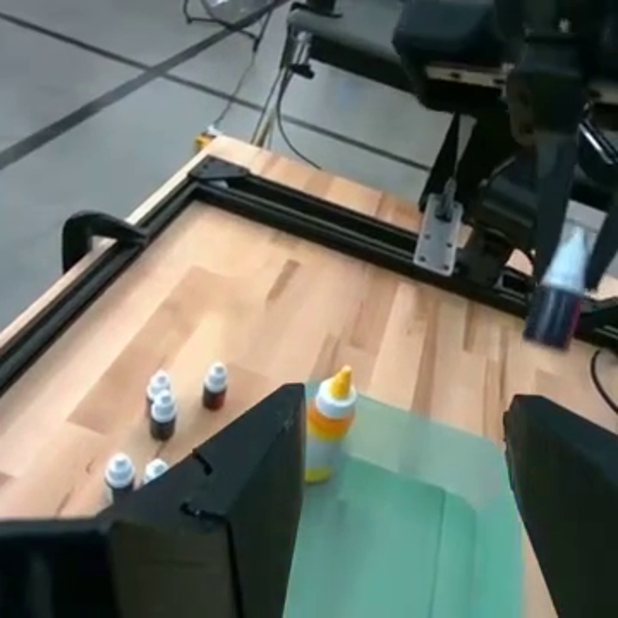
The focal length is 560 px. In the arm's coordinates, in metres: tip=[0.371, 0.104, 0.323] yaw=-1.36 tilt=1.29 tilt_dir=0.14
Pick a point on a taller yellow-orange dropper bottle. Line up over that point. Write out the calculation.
Taller yellow-orange dropper bottle: pixel (328, 423)
Where the gripper would land: below the image
Offset right in the image ≈ 0.020 m
Offset up in the image ≈ 0.197 m
Image right, in the arm's axes = (cos(yaw), sin(yaw)) = (cos(-1.36), sin(-1.36)) = (0.209, -0.978)
Image up, in the arm's axes = (-sin(yaw), cos(yaw)) = (0.978, 0.209)
Move = offset right * image right + offset up * image up = 0.020 * (0.209, -0.978) + 0.197 * (0.978, 0.209) = (0.197, 0.022) m
Goal = tip + move = (0.371, 0.104) + (0.197, 0.022) = (0.568, 0.126) m
Length of the move = sqrt(0.197^2 + 0.022^2) = 0.198 m
Lined up already (within 0.02 m)? 0.198 >= 0.02, so no
